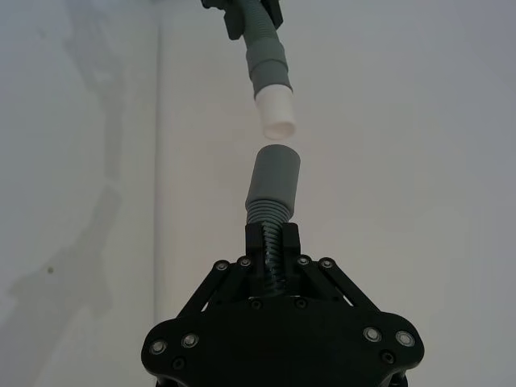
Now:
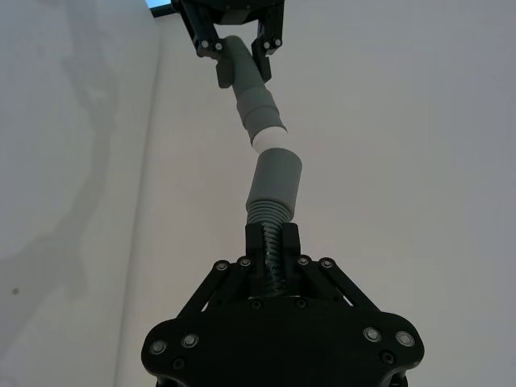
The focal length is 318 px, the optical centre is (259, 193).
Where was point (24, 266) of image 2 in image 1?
[56, 245]
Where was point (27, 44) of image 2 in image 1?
[27, 24]
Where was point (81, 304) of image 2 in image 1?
[115, 280]
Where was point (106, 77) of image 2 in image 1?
[108, 56]
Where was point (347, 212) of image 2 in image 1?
[365, 169]
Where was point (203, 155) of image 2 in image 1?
[213, 129]
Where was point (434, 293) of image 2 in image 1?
[464, 240]
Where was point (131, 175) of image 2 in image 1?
[145, 153]
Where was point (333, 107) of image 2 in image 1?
[340, 65]
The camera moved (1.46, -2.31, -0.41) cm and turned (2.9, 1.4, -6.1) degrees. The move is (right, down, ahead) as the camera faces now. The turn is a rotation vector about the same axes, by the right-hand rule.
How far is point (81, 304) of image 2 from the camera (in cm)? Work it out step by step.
Match in image 1: (115, 280)
Lens distortion: small
Without the rotation = (115, 280) rotated by (-2.9, -1.4, 6.1) degrees = (94, 282)
Disparity in y = 282 - 304 = -22 px
Pixels from centre = 282 - 193 = 89 px
Depth = (focal length * move down - pixels from centre * move ahead) / disparity = (318 * (-2.31) - 89 * (-0.41)) / (-22) = (-734.58 - (-36.49)) / (-22) = -698.09 / (-22) = 31.7 cm
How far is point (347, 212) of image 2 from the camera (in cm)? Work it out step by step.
Match in image 1: (365, 169)
Lens distortion: small
Without the rotation = (365, 169) rotated by (-2.9, -1.4, 6.1) degrees = (357, 196)
Disparity in y = 196 - 212 = -16 px
Pixels from centre = 196 - 193 = 3 px
Depth = (focal length * move down - pixels from centre * move ahead) / disparity = (318 * (-2.31) - 3 * (-0.41)) / (-16) = (-734.58 - (-1.23)) / (-16) = -733.35 / (-16) = 45.8 cm
